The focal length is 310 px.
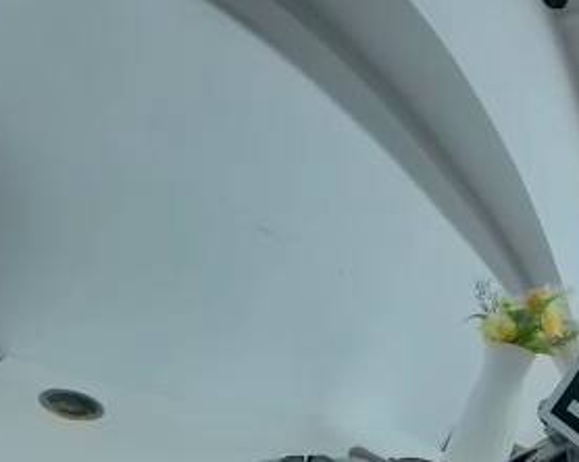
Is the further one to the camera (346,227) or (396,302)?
(396,302)

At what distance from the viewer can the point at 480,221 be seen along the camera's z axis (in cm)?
96.3

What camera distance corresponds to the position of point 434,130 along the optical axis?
0.769m

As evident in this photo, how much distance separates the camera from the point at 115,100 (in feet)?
1.265

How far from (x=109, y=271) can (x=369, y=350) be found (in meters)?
0.523

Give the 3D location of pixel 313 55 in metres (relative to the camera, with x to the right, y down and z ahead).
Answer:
(0.042, -0.335, 0.577)

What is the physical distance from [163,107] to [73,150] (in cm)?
13.3

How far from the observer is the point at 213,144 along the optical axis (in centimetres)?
46.0

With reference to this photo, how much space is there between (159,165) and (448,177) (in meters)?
0.757

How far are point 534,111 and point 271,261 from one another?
101.2 centimetres

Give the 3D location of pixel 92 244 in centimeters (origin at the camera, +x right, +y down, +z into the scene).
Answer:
(-24.4, 0.9, 35.9)

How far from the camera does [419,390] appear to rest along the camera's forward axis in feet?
2.444

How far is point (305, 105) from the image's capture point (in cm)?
56.0

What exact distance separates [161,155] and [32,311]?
0.842 feet

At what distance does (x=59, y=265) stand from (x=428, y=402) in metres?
0.931

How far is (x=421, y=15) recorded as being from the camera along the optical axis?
51.0 cm

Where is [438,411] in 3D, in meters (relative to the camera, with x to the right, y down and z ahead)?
(0.469, 0.547, 0.809)

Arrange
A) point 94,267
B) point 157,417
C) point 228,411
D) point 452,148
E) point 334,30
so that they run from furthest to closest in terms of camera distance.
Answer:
point 452,148, point 334,30, point 228,411, point 94,267, point 157,417

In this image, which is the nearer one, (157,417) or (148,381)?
(157,417)

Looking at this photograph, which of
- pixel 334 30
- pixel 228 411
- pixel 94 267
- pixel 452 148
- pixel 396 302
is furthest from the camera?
pixel 452 148

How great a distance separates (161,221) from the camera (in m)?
0.411

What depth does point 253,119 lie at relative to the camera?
500 millimetres

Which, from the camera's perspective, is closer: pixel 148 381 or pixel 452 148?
pixel 148 381
